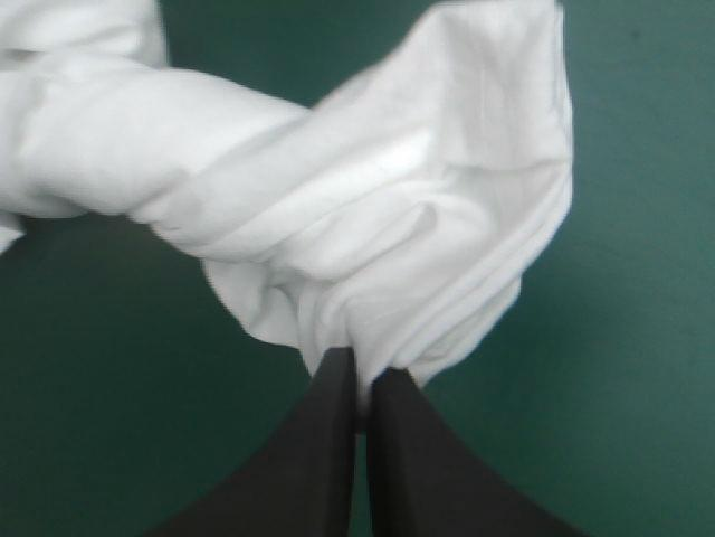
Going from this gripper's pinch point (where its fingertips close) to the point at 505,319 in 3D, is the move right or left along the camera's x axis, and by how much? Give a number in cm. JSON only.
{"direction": "right", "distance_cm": 5.0}

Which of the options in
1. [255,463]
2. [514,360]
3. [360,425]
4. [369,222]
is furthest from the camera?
[514,360]

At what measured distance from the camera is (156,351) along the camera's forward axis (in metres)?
0.228

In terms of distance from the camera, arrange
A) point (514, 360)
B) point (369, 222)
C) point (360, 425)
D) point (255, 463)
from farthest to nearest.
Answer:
point (514, 360), point (369, 222), point (360, 425), point (255, 463)

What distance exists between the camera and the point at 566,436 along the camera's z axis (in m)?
0.191

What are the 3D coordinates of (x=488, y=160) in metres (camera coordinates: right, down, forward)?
(0.037, -0.023, 0.156)

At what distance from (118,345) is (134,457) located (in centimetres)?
4.8

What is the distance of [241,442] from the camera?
0.222 meters

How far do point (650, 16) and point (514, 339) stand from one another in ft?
0.357

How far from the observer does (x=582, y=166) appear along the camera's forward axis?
177 millimetres

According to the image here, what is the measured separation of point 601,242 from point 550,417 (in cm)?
6.3

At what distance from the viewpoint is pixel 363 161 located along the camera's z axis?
0.497 feet

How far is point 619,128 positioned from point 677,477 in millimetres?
115

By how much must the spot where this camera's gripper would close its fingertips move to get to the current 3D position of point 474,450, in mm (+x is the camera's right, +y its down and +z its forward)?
(41, 42, 77)

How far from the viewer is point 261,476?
0.072 metres

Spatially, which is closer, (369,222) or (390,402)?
(390,402)

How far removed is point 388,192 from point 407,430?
0.261ft

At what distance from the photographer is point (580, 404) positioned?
7.40 inches

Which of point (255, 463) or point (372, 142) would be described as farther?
point (372, 142)

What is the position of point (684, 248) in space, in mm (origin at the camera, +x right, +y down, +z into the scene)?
(102, 2, 173)

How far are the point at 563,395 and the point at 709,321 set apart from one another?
0.166ft

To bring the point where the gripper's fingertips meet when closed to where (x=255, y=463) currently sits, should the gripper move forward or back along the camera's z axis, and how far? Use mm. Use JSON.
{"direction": "back", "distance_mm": 47}

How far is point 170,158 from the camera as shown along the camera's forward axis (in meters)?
0.156

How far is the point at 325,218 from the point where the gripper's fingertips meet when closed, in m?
0.050

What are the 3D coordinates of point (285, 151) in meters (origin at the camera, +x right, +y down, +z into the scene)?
(-0.020, -0.025, 0.153)

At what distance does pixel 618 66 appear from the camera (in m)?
0.170

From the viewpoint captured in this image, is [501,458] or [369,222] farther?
[501,458]
